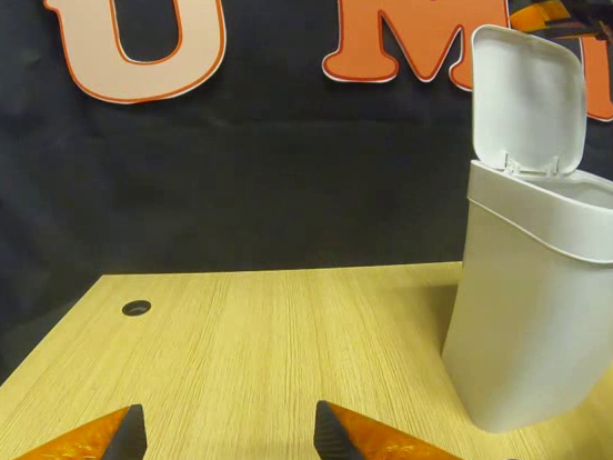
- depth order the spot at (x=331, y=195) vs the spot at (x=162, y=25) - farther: the spot at (x=331, y=195)
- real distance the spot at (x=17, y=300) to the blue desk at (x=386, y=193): not visible
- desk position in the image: (x=239, y=341)
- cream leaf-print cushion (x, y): no cream leaf-print cushion in this image
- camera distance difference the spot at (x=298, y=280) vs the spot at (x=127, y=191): 3.3 in
